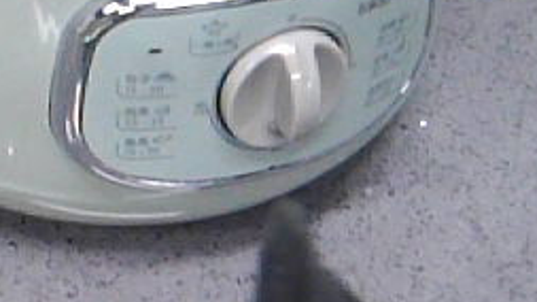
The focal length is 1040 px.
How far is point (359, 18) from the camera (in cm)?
29.1
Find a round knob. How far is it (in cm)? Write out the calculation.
Location: (281, 90)
Edge pixels: (235, 136), (333, 38)
Size in pixels = sqrt((333 - 235)^2 + (136 - 38)^2) = 139 px
Real size ≈ 3.8 cm
Depth = focal length * real size / size in pixels = 1040 * 3.8 / 139 = 28.4 cm
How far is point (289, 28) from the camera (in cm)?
27.9
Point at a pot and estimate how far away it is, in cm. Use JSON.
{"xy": [73, 52], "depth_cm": 27.8}
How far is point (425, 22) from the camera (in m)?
0.317
